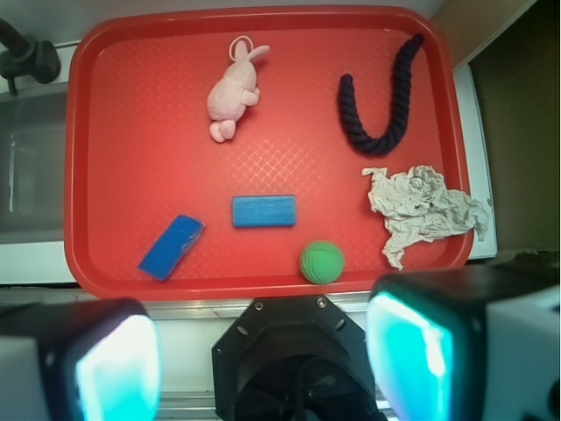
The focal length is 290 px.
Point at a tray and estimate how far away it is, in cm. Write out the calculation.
Position in the image: (145, 162)
Edges: (65, 160), (462, 143)
Apparent size = √((462 - 65)² + (160 - 143)²) = 397 px
Physical size ≈ 41.5 cm
Depth = focal length · physical size / apparent size = 290 · 41.5 / 397 = 30.3 cm
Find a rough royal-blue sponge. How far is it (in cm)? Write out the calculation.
Position in the image: (181, 234)
Edges: (150, 273), (194, 219)
Apparent size = √((194 - 150)² + (273 - 219)²) = 70 px
Physical size ≈ 6.6 cm
Depth = focal length · physical size / apparent size = 290 · 6.6 / 70 = 27.3 cm
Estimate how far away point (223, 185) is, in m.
0.295
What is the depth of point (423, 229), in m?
0.288
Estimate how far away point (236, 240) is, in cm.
29.2
